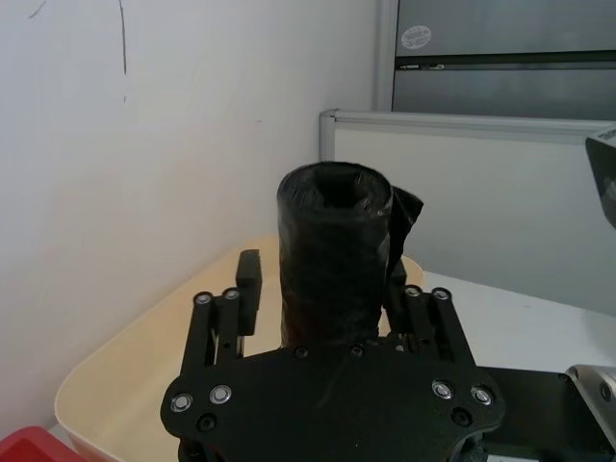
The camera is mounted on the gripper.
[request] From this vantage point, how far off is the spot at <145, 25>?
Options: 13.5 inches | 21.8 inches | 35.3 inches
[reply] 13.5 inches
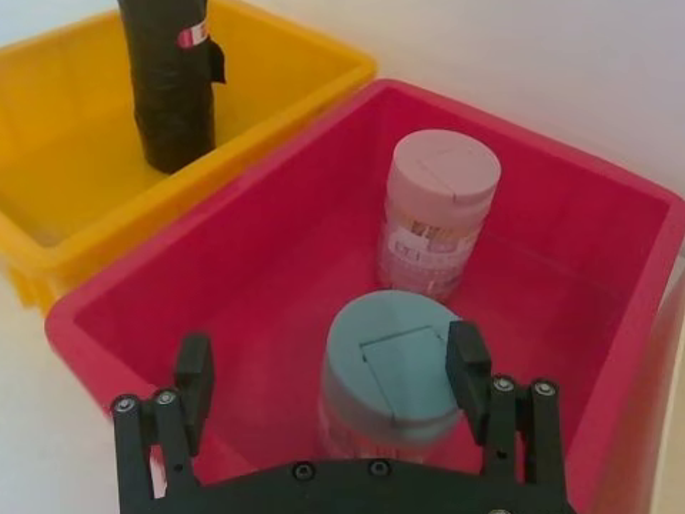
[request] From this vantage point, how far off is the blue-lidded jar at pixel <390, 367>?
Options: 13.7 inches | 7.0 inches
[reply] 7.0 inches
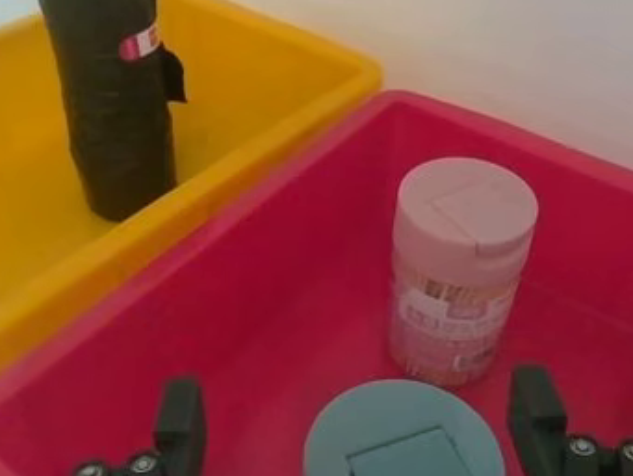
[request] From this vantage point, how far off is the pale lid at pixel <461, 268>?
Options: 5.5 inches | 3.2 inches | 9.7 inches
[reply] 9.7 inches
